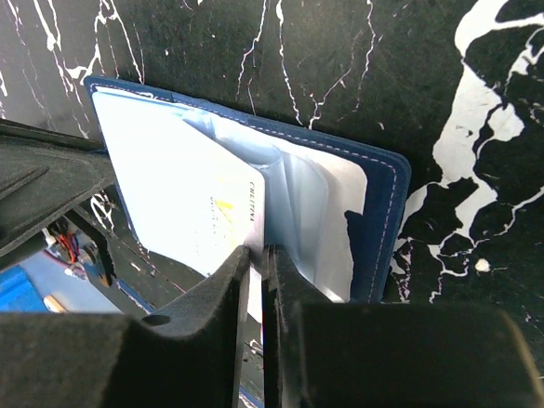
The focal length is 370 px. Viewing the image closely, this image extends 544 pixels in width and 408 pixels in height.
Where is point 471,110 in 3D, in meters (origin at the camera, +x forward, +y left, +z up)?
(0.089, -0.049, 0.023)

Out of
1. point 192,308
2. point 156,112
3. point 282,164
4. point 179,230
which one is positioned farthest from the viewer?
point 179,230

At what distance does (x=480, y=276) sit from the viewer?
0.11 m

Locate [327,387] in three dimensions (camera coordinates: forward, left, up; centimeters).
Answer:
(3.5, -0.5, -1.8)

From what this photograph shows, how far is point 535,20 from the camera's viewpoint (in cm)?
7.4

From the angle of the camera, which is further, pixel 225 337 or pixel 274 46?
pixel 274 46

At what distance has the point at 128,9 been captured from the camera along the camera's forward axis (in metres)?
0.15

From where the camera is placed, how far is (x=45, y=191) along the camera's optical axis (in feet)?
0.61

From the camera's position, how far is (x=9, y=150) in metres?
0.17

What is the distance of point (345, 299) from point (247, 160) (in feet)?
0.22

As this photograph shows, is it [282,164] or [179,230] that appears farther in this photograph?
[179,230]

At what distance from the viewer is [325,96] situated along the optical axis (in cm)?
11.2

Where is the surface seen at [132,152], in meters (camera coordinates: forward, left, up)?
(0.175, 0.066, 0.024)

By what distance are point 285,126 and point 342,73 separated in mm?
27

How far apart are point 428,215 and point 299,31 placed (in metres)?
0.07

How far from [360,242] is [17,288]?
733 millimetres

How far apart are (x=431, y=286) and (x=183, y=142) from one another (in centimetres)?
10.8

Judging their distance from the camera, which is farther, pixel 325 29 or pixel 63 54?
pixel 63 54

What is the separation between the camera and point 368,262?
127 mm

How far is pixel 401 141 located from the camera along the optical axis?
0.10 metres

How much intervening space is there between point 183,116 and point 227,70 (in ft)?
0.09

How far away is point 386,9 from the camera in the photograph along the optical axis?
0.09 metres

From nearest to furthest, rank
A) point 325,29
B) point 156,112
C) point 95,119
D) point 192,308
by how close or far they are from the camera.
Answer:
point 192,308
point 325,29
point 156,112
point 95,119
